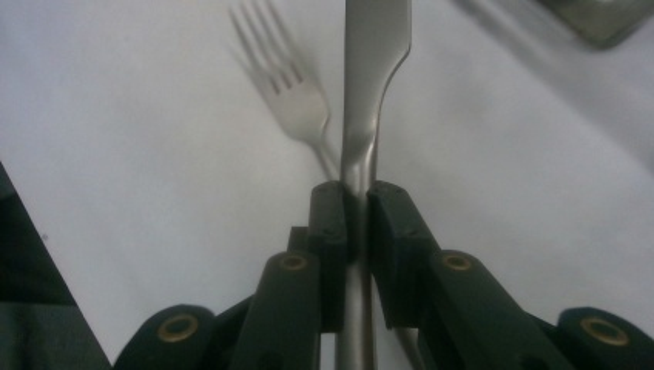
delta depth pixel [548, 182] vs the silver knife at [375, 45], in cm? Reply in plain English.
5.3 cm behind.
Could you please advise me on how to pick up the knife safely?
Please hold it firmly by the handle and keep the blade pointed away from people.
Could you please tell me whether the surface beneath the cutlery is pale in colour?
Yes, the surface beneath the cutlery is pale.
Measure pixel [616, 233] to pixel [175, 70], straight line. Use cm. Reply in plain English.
I'd say 20.6 cm.
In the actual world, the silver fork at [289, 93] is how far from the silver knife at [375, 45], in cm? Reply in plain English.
Around 8.0 cm, point to point.
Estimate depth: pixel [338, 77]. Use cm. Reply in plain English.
Depth: 15.5 cm.
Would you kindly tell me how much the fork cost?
I'm sorry, but I can't tell the fork's price from a photo.
